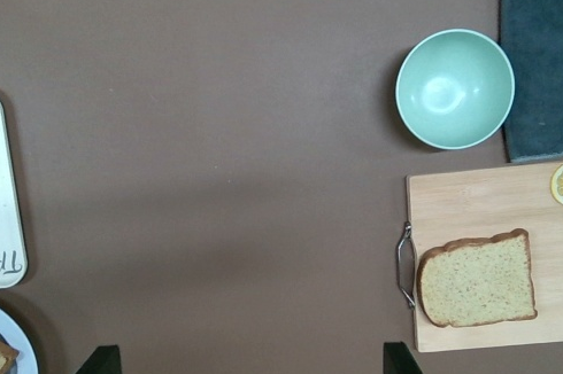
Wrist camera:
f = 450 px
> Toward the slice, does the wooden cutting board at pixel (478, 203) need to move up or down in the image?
down
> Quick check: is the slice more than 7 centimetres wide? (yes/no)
yes
